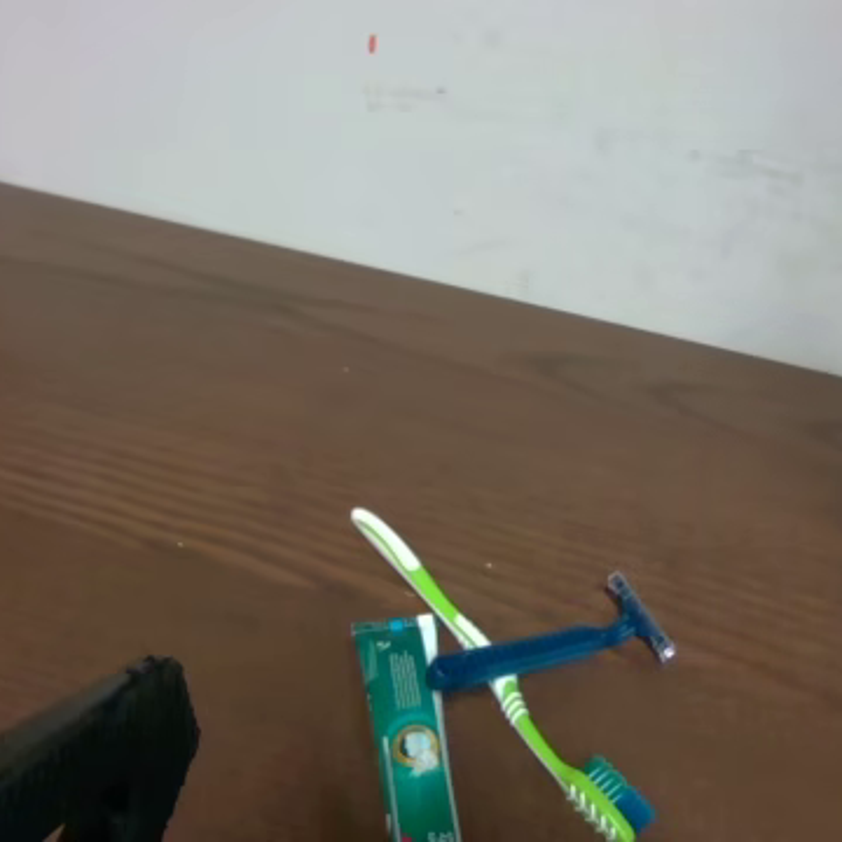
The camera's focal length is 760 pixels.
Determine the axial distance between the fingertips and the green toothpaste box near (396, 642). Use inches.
6.1 inches
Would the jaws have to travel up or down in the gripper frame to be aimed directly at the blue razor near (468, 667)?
down
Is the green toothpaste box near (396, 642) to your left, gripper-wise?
yes
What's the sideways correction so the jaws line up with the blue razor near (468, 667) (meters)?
0.024 meters to the left
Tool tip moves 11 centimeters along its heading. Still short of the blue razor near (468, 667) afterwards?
yes
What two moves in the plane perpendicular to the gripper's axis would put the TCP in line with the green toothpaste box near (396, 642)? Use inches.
2.1 inches to the left / 5.2 inches down
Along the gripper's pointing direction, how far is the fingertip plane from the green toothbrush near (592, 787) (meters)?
0.107 meters
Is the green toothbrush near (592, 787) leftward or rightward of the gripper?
right
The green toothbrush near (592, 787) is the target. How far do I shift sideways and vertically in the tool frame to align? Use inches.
0.8 inches to the right / 6.1 inches down
